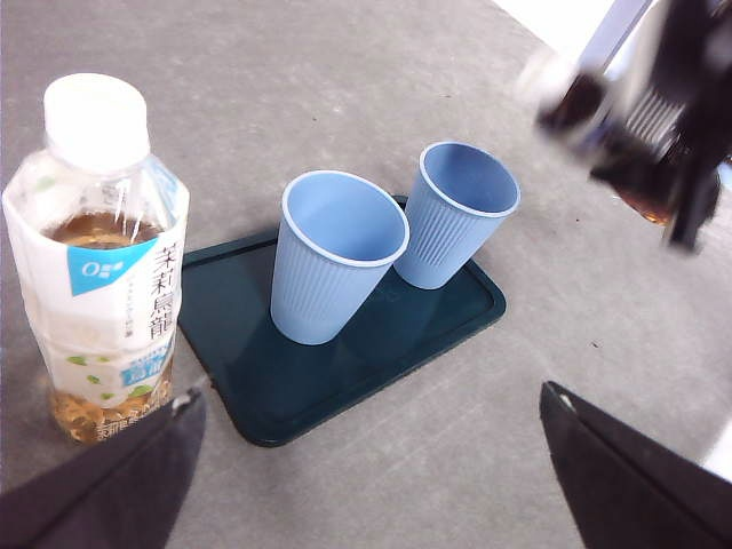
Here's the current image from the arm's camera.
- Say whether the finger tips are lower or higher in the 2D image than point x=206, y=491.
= higher
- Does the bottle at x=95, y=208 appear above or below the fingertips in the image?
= above
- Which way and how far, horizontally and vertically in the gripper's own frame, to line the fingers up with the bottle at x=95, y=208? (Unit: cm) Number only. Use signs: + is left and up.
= (10.0, 2.8)
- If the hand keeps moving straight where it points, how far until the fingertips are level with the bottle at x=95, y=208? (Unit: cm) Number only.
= 7.7
